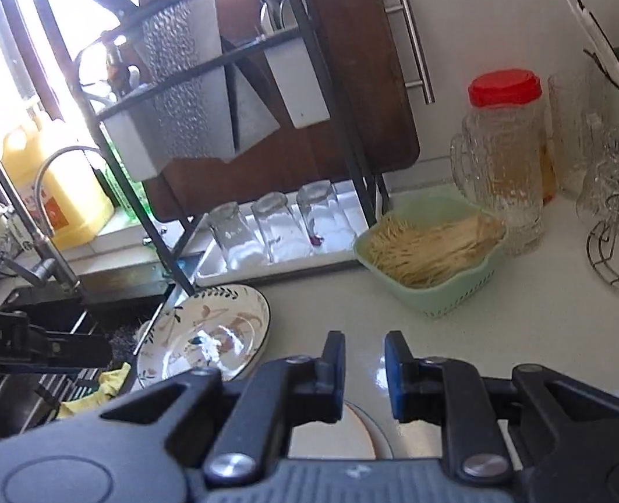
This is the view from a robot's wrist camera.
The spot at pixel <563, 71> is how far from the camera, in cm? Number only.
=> 46.5
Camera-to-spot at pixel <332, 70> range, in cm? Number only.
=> 45.9
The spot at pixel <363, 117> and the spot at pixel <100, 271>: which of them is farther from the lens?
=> spot at pixel <100, 271>
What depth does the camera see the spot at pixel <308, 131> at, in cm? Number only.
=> 53.9
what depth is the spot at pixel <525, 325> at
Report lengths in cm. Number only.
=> 37.2
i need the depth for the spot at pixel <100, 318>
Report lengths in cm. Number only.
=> 75.3
